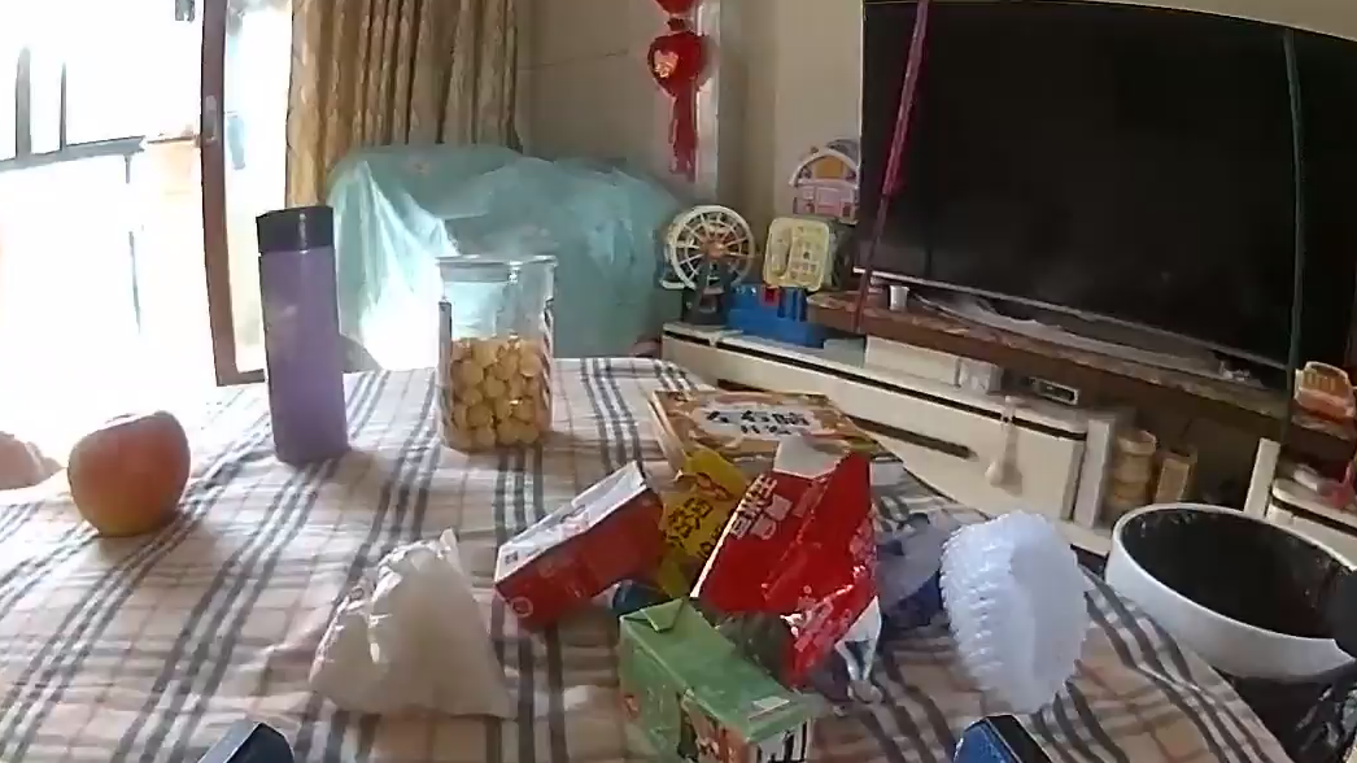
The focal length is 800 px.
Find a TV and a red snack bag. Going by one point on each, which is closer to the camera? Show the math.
TV: at (1137, 165), depth ~ 128.3 cm
Red snack bag: at (790, 558), depth ~ 26.4 cm
Depths: 26.4 < 128.3
Closer: red snack bag
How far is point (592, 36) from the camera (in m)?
2.544
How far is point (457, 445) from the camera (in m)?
0.623
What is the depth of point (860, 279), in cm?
189.8
